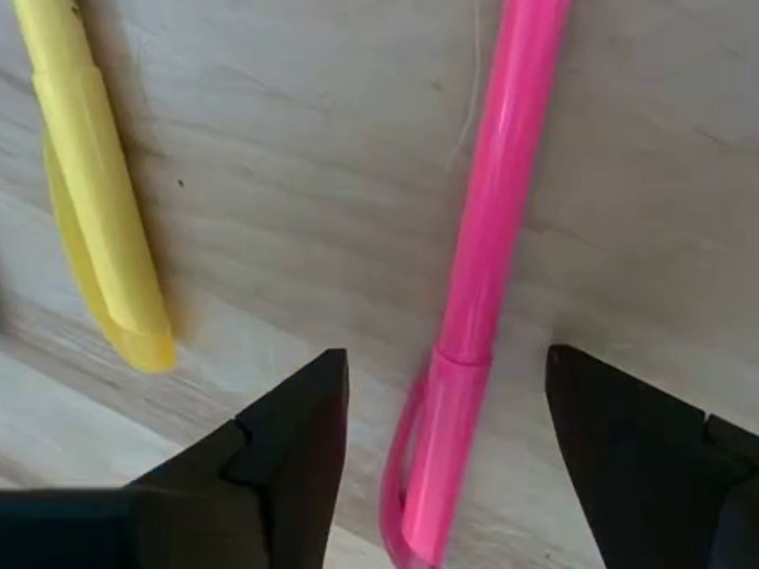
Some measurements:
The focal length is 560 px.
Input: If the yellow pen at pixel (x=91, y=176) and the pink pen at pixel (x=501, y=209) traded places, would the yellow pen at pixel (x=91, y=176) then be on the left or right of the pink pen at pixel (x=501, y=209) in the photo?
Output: Right.
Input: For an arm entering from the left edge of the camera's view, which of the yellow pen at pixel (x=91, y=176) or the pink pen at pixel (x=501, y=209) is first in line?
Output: The yellow pen.
